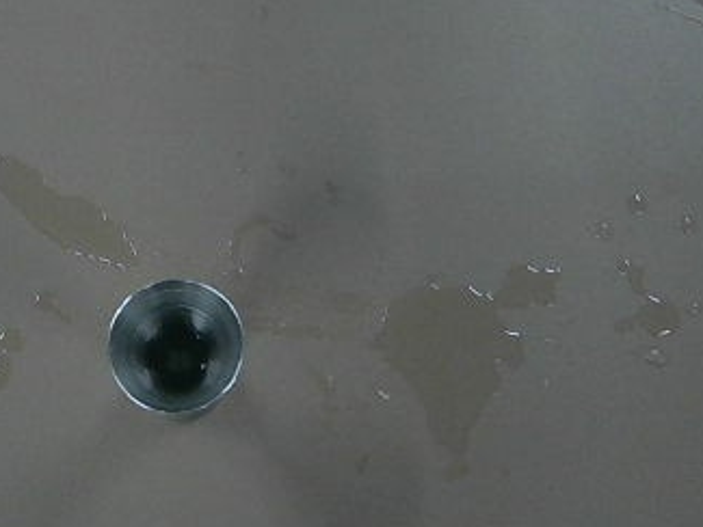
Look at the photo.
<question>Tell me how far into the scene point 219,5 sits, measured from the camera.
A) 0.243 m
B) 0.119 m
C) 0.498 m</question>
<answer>C)</answer>
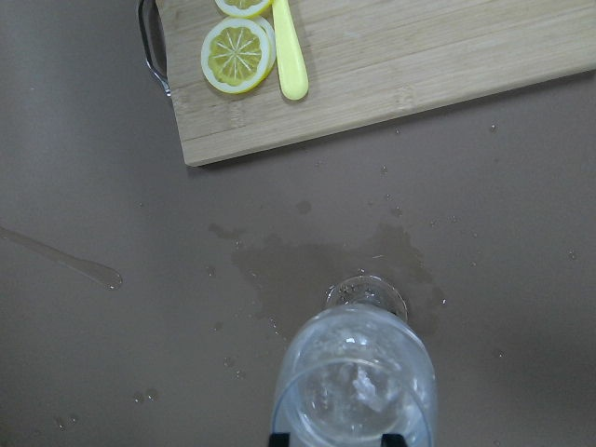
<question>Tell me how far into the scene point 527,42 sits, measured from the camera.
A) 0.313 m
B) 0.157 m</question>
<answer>A)</answer>
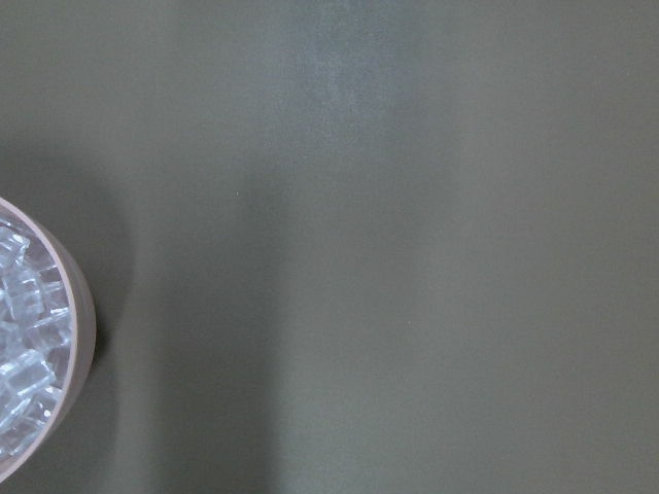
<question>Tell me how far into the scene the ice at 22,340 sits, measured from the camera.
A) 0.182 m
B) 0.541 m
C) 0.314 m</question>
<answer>C)</answer>
